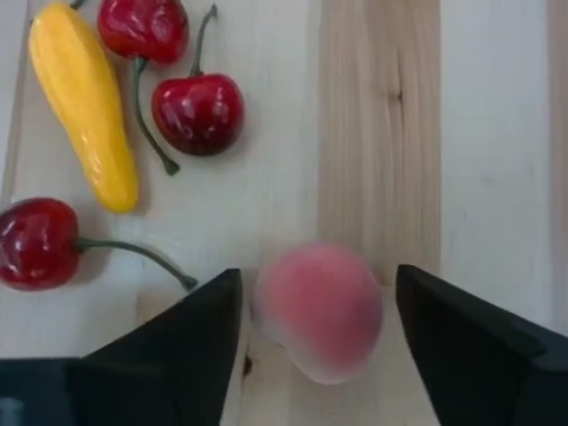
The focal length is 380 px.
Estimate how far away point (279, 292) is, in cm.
8.9
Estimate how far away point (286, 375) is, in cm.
11.0
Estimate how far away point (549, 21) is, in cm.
12.5
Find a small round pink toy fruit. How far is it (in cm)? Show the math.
Position in the image: (318, 305)
Opposite edges: (279, 260), (369, 353)
Span in pixels = sqrt((369 - 279)^2 + (353 - 260)^2) = 129 px
True span: about 3.0 cm
Distance = focal length * true span / span in pixels = 380 * 3.0 / 129 = 8.8 cm
